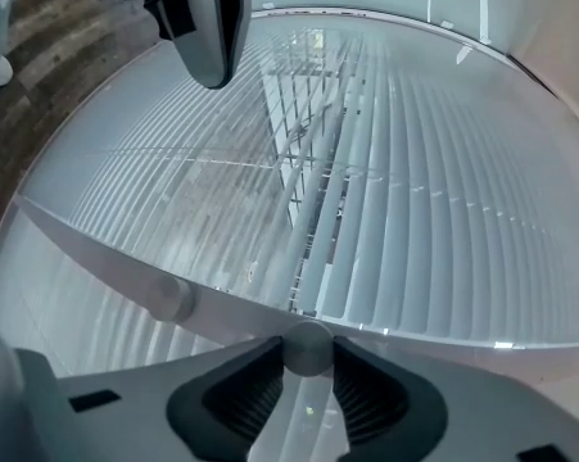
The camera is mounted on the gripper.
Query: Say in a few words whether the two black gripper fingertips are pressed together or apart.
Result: Apart, with a gap between them
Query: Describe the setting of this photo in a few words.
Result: Indoors, in a room with wood-look flooring
Query: Work out how far the point at (466, 295) is from the camera's viewpoint. A rough figure will do.
Result: 13cm.
Query: Compute the depth of the small round grey metal knob at (307, 348) in camera coordinates. A rough figure will do.
Result: 11cm.
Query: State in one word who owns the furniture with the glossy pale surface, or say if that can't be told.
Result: Unknown
Query: Depth difference? the point at (280, 153) vs. the point at (399, 250). A rough figure will do.
Result: 8cm.
Query: From the camera, how far is the point at (351, 134)? A rough figure will do.
Result: 24cm.
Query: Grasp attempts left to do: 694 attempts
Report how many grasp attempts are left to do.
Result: There are 694 grasp attempts left to do.
